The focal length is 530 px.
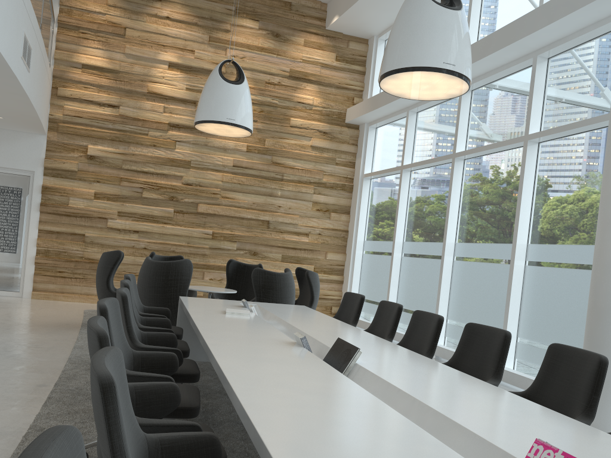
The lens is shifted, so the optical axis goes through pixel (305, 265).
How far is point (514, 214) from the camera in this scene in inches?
282

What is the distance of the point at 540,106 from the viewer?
6.85 metres

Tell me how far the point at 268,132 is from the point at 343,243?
284 centimetres

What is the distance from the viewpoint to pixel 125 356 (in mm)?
3248

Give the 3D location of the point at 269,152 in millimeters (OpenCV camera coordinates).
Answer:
(-737, -2341, 10987)

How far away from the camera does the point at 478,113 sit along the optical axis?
8115 millimetres

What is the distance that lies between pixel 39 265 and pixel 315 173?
574 centimetres

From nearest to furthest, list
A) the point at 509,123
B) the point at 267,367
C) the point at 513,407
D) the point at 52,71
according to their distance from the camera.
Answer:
the point at 513,407 < the point at 267,367 < the point at 509,123 < the point at 52,71

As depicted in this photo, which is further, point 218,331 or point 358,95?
point 358,95

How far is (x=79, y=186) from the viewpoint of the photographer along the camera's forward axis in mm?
10132

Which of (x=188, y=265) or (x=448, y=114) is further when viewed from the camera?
(x=448, y=114)

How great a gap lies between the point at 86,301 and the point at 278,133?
5.12m

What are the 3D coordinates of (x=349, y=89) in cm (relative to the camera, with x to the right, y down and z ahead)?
(94, -380, 1139)

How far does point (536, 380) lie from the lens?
3.32m

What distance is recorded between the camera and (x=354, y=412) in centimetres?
214

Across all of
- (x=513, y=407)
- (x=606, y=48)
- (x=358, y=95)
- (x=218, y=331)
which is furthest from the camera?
(x=358, y=95)

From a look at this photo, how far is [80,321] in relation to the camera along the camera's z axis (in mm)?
8023

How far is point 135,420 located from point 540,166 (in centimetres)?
638

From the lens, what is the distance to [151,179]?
412 inches

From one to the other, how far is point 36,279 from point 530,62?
909 centimetres

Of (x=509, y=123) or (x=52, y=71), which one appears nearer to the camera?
(x=509, y=123)

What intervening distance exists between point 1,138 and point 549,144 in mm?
9252

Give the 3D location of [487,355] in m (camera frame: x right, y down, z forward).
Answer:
(1.31, 0.65, 3.81)
